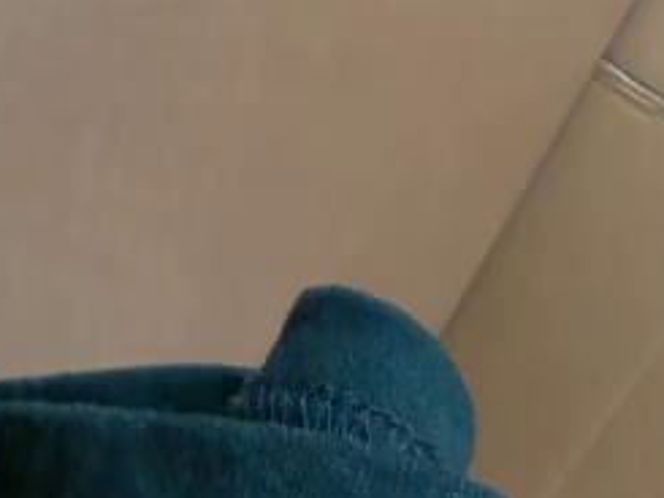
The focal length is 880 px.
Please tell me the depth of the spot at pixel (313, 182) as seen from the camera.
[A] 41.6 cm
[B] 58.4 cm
[B]
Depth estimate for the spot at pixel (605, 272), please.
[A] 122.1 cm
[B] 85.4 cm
[B]
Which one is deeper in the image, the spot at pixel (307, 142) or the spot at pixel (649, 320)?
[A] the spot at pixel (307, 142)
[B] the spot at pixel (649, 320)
[B]
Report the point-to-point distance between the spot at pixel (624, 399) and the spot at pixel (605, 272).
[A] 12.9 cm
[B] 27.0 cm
[A]
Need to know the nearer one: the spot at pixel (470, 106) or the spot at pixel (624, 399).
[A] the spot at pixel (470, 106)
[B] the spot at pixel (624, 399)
[A]
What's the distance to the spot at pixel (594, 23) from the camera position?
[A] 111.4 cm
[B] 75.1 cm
[B]
